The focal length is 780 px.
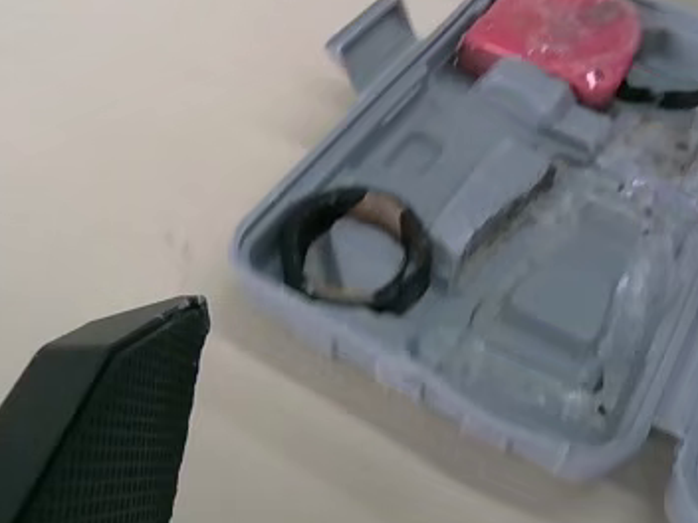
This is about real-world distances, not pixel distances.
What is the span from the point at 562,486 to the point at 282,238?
10.0 centimetres

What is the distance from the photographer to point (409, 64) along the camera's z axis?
0.879 feet

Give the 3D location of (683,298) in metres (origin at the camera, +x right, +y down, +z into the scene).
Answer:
(0.095, 0.011, 0.215)

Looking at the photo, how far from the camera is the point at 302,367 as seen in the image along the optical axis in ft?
0.69

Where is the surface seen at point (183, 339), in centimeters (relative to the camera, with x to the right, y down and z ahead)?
(-1.9, 0.9, 9.3)

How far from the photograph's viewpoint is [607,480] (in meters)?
0.19

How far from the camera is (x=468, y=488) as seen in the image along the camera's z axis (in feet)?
0.62

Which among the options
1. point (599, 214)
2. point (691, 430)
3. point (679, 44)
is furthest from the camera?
point (679, 44)

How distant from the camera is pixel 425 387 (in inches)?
7.49

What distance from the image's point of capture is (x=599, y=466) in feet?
0.57

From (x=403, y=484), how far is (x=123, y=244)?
11.3 cm

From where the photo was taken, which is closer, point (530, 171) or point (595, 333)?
point (595, 333)

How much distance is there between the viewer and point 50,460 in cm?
6.4

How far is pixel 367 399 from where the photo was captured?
0.20 metres

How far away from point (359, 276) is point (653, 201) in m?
0.10

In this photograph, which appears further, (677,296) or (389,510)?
(677,296)

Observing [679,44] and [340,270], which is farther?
[679,44]

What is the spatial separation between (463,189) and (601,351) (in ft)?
0.21

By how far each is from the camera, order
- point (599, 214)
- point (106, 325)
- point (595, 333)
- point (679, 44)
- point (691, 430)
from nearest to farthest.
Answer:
point (106, 325) < point (691, 430) < point (595, 333) < point (599, 214) < point (679, 44)

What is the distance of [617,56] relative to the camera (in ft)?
0.90

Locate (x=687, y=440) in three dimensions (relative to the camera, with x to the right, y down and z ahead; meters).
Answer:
(0.081, 0.043, 0.179)
